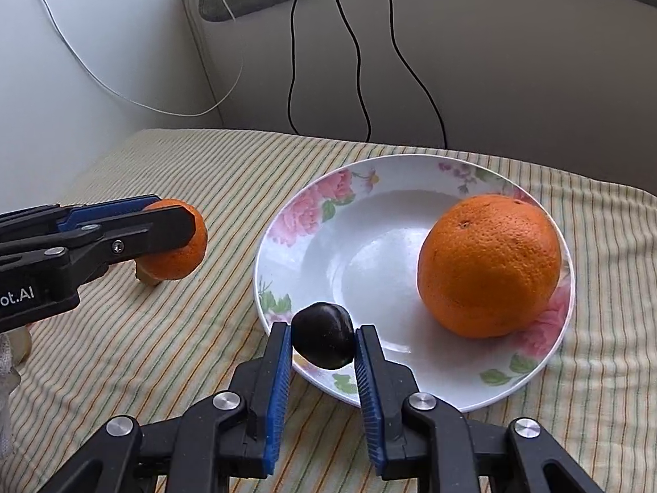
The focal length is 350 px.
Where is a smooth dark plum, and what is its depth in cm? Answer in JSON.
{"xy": [323, 335], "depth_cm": 11.0}
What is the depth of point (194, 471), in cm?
5.3
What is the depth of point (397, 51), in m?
0.380
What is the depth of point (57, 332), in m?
0.221
